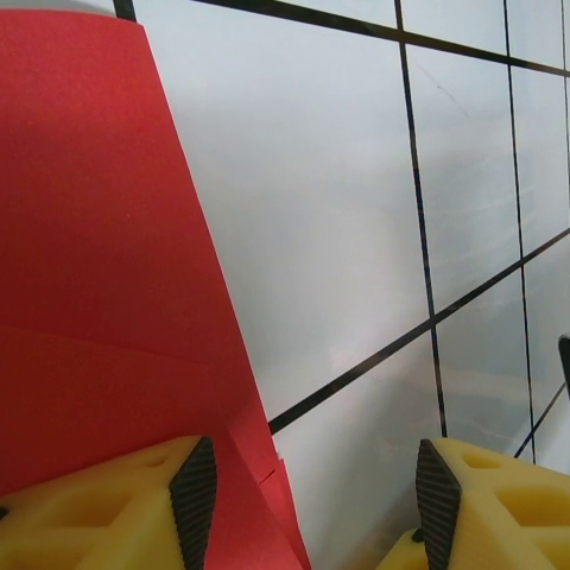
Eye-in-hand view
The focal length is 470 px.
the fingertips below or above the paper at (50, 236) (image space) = below
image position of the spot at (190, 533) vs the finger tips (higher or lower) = lower
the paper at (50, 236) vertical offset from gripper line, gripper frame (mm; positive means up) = 45
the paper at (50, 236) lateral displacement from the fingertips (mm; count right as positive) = -44
